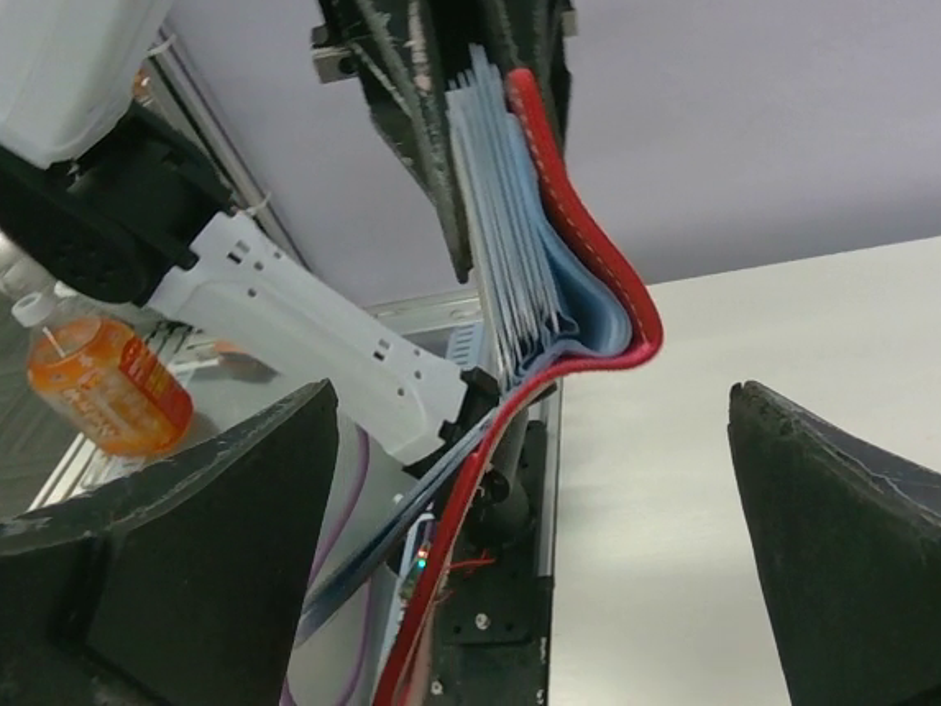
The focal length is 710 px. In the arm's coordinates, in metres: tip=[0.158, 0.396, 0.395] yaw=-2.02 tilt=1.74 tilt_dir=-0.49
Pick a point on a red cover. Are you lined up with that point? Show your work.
Red cover: pixel (569, 214)
Spot straight below the gripper: (530, 394)
Offset right in the image: about 0.017 m
Offset up in the image: about 0.009 m
Image right, in the arm's axes = (cos(yaw), sin(yaw)) = (cos(-2.02), sin(-2.02)) = (-0.434, -0.901)
Image up, in the arm's axes = (-sin(yaw), cos(yaw)) = (0.901, -0.434)
Move = offset right * image right + offset up * image up = 0.017 * (-0.434, -0.901) + 0.009 * (0.901, -0.434) = (0.001, -0.019) m
Target = tip + move = (0.158, 0.396) + (0.001, -0.019) = (0.159, 0.377) m
Distance to move = sqrt(0.001^2 + (-0.019)^2) = 0.019 m
Lined up (within 0.02 m)? 0.019 < 0.02, so yes
